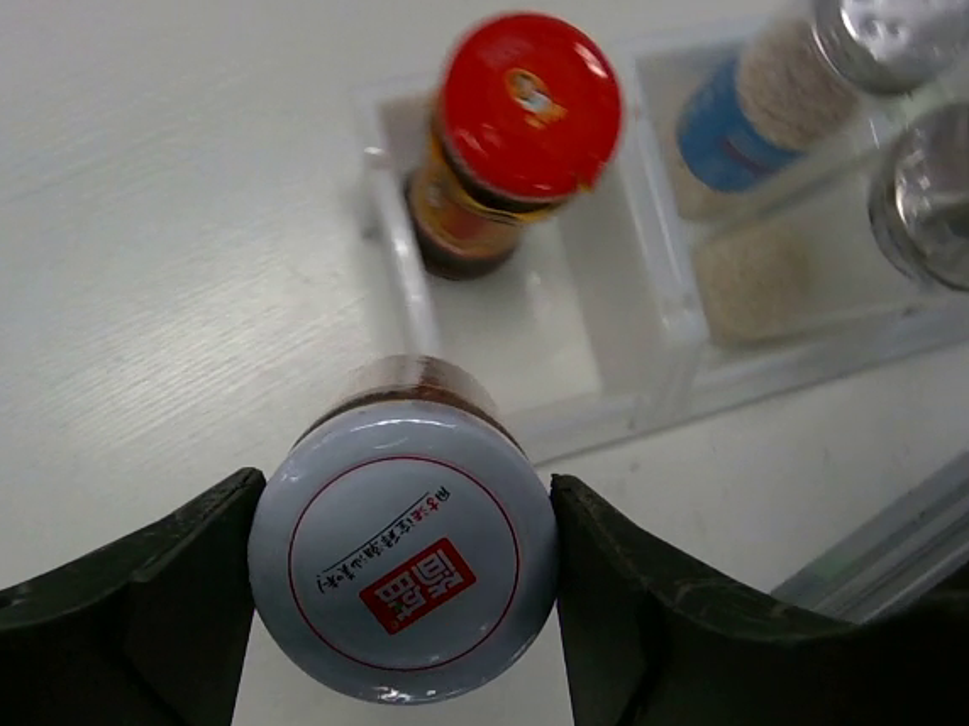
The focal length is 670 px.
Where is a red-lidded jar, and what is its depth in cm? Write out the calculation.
Position in the image: (526, 117)
Edges: (430, 124), (596, 179)
Apparent size = √((596 − 430)² + (179 − 124)²) = 175 px
Actual size ≈ 6.0 cm
Distance = focal length × actual size / apparent size = 670 × 6.0 / 175 = 23.0 cm
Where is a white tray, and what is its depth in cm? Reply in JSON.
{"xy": [583, 337], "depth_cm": 36.6}
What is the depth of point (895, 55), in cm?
23.3
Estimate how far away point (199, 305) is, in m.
0.334
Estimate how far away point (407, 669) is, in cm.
12.5
